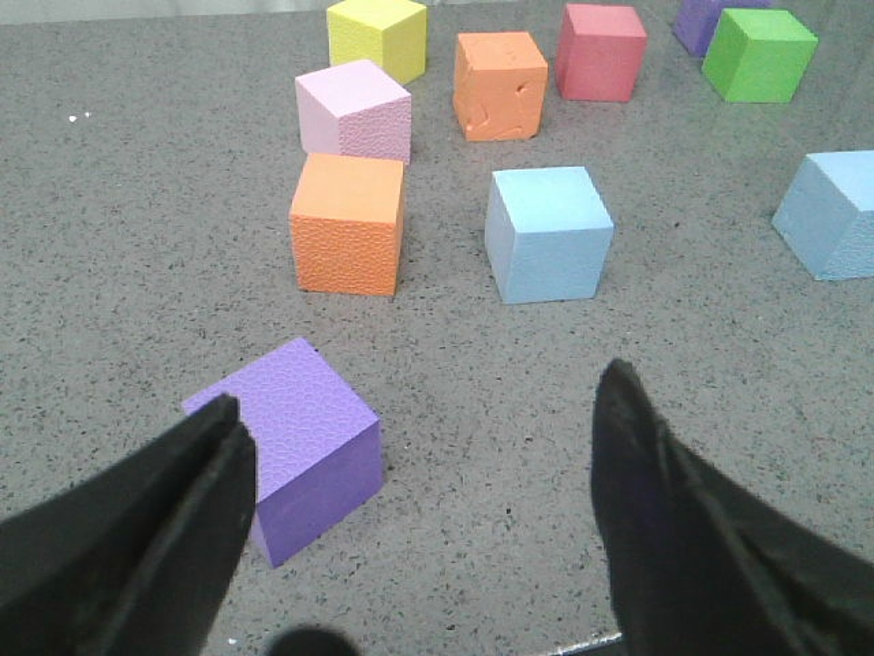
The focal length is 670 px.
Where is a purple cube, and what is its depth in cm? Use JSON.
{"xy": [314, 429], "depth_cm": 27.4}
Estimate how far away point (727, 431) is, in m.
0.356
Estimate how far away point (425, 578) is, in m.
0.293
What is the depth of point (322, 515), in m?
0.294
